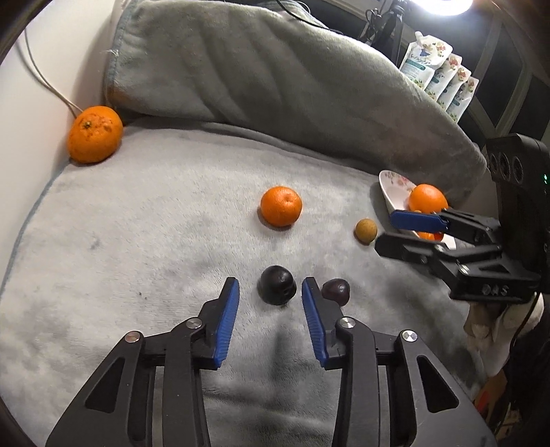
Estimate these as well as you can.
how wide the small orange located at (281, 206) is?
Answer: In reality, the small orange located at (281, 206) is 3.7 cm wide.
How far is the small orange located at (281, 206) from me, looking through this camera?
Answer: Seen from the camera, the small orange located at (281, 206) lies at a depth of 17.9 cm.
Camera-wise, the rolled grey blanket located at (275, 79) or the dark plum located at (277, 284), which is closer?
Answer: Checking the rolled grey blanket located at (275, 79) against the dark plum located at (277, 284), the one with less depth is the dark plum.
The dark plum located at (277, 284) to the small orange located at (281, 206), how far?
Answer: The estimated distance from the small orange located at (281, 206) to the dark plum located at (277, 284) is 7.0 cm.
